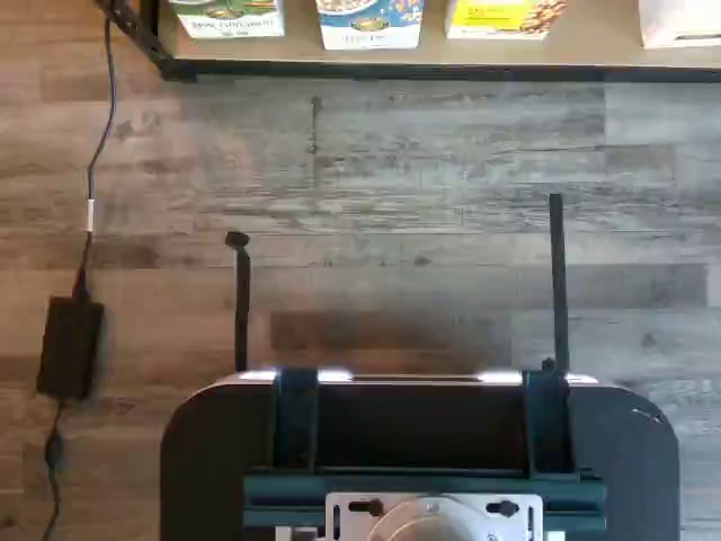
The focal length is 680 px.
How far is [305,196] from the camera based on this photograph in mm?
1002

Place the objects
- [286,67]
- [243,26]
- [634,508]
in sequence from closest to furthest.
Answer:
[634,508] → [243,26] → [286,67]

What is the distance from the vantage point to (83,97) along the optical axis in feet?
3.33

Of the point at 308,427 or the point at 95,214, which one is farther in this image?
the point at 95,214

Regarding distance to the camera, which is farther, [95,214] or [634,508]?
[95,214]

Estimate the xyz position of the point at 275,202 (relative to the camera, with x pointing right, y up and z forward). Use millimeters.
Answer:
(-140, 119, 1003)

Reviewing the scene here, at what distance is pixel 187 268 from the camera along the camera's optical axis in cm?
100.5

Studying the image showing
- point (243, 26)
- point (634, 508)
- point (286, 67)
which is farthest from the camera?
point (286, 67)

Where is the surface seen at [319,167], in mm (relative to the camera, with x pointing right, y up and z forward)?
(-75, 170, 1002)

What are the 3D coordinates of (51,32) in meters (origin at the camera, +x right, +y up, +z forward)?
(-0.476, 0.373, 1.019)

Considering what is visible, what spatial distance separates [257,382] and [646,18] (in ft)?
2.31

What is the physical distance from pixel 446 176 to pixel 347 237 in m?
0.17

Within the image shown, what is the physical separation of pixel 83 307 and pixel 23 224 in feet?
0.52

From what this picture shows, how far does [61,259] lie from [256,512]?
604mm

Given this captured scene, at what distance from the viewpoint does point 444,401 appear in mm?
656

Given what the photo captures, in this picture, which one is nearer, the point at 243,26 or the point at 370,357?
the point at 243,26

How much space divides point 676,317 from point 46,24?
1023 millimetres

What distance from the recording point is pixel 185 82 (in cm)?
100.8

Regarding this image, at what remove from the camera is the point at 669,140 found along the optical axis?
99.9 centimetres

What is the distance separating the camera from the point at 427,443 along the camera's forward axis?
0.65 metres

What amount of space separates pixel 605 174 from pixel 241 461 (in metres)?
0.67

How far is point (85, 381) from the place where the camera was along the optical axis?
3.233 ft

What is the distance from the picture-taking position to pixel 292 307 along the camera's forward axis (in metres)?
1.00
